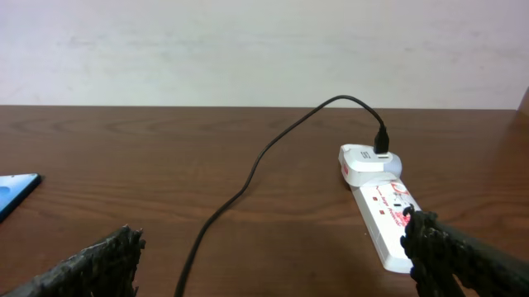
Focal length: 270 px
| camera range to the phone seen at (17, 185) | 367 mm |
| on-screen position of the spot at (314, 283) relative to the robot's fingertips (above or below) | Below |
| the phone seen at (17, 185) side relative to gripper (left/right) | Left |
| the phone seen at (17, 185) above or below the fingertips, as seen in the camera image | Above |
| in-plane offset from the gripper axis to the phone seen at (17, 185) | 339 mm to the left and 129 mm down |
